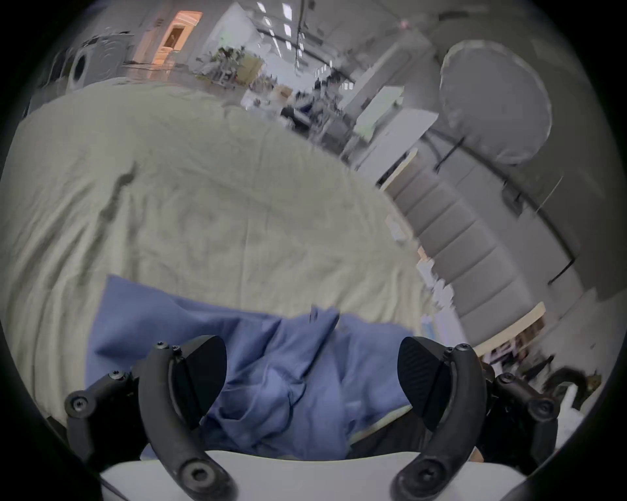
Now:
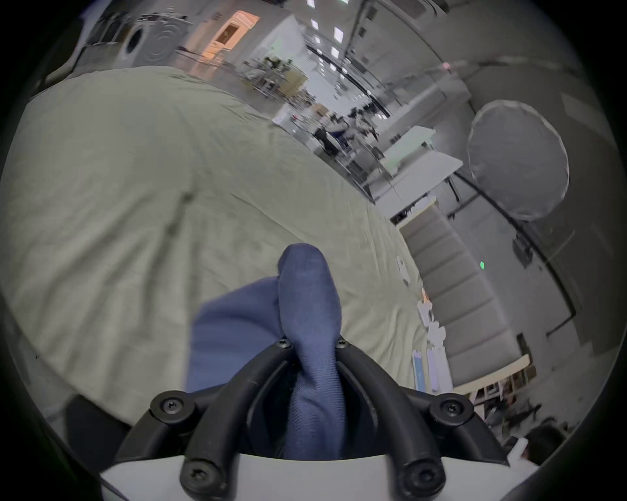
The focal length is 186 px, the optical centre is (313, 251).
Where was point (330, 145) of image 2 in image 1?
[299, 121]
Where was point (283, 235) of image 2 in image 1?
[242, 201]
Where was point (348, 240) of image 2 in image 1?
[327, 201]
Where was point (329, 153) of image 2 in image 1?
[300, 130]
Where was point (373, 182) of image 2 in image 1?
[350, 152]
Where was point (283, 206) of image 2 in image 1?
[242, 172]
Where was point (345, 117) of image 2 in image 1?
[310, 92]
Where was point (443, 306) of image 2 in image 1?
[446, 262]
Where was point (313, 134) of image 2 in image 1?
[280, 113]
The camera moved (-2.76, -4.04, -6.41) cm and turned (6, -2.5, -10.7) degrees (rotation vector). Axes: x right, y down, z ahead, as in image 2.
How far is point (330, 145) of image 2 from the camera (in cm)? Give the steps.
Match in image 1: (299, 121)
Lens distortion: too large to triangulate
Depth by eye ≈ 349.8 cm
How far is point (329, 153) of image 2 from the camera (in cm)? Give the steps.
Match in image 1: (300, 130)
Lens distortion: too large to triangulate
Depth by eye ≈ 364.3 cm
